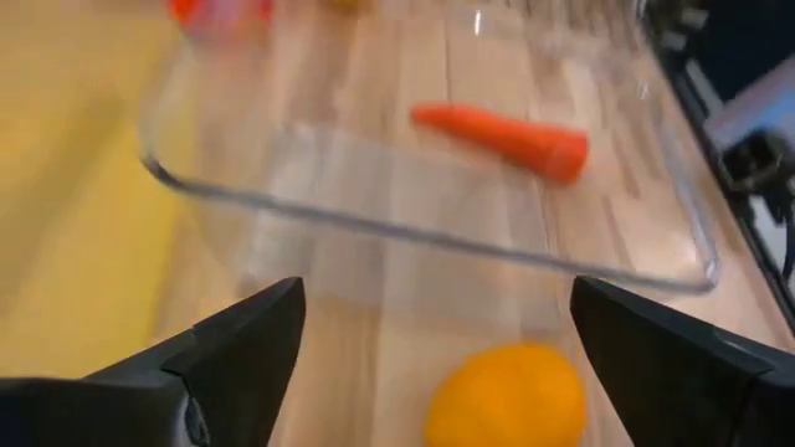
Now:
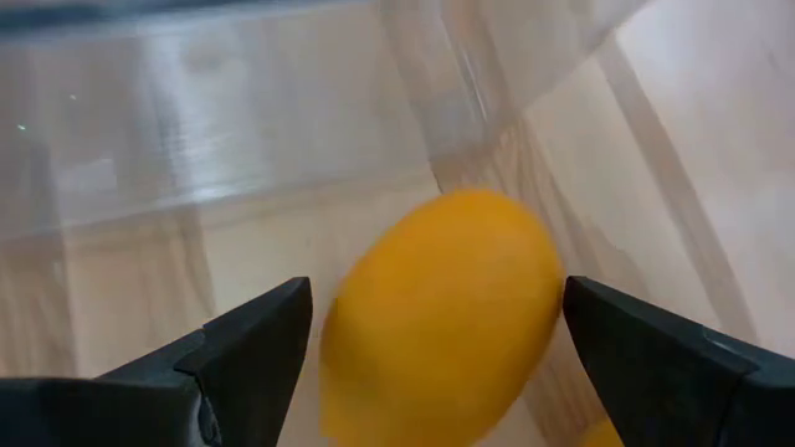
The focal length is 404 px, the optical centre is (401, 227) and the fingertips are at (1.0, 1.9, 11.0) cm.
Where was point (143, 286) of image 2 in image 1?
[340, 348]
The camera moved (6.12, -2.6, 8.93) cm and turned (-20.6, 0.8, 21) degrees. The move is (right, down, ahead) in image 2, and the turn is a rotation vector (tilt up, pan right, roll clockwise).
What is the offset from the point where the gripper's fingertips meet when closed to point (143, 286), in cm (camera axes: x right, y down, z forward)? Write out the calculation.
In image 1: (340, 348)
Lens distortion: small
Without the rotation = (340, 348) rotated by (20.6, -0.8, -21) degrees = (357, 217)
Parallax in x = 357 − 143 = 214 px
Pixels from centre = 357 − 401 = -44 px
Depth = (focal length × move right − pixels from centre × move ahead) ÷ parallax = (404 × 6.12 − (-44) × 8.93) ÷ 214 = (2472.48 − (-392.92)) ÷ 214 = 2865.4 ÷ 214 = 13.4 cm
Right of the camera = (x − centre x) × depth ÷ focal length = (143 − 401) × 13.4 ÷ 404 = -8.6 cm
Down from the camera = (y − centre y) × depth ÷ focal length = (286 − 227) × 13.4 ÷ 404 = 2.0 cm
Offset = (right, down, depth) − fingertips = (-8.6, 2.0, 13.4) − (1.0, 1.9, 11.0) = (-9.6, 0.1, 2.4) cm
Is that point where the fingertips would close? no
